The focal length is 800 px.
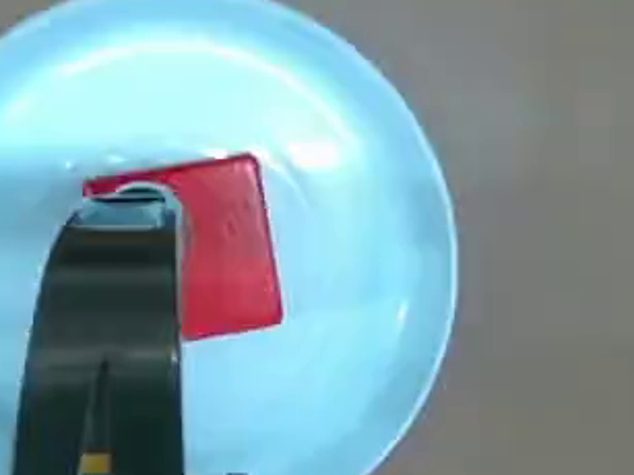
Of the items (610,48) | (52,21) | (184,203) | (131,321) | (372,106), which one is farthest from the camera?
(610,48)

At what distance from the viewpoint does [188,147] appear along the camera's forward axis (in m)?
0.269

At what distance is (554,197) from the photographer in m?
0.301

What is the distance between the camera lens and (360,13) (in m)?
0.281

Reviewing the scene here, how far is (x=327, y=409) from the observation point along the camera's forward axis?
11.27 inches

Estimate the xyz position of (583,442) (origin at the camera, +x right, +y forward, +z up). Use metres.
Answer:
(0.097, 0.311, -0.077)

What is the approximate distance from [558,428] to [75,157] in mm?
201

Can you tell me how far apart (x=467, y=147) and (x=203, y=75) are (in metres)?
0.096

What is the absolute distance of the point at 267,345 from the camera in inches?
11.11

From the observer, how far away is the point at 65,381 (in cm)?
11.6

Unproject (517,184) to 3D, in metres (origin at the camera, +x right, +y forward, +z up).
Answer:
(0.069, 0.298, 0.018)

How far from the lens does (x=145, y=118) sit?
265 mm

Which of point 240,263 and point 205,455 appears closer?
point 240,263

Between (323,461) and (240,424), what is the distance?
0.031 metres

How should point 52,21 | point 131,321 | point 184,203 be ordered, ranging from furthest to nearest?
point 52,21, point 184,203, point 131,321

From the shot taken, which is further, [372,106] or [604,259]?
[604,259]

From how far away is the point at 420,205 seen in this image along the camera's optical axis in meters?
0.282

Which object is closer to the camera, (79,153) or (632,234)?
(79,153)

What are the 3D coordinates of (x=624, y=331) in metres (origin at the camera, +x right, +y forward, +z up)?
(0.111, 0.311, -0.035)

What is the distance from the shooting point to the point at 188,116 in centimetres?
26.8

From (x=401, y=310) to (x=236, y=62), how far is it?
0.337ft

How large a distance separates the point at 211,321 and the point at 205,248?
21mm
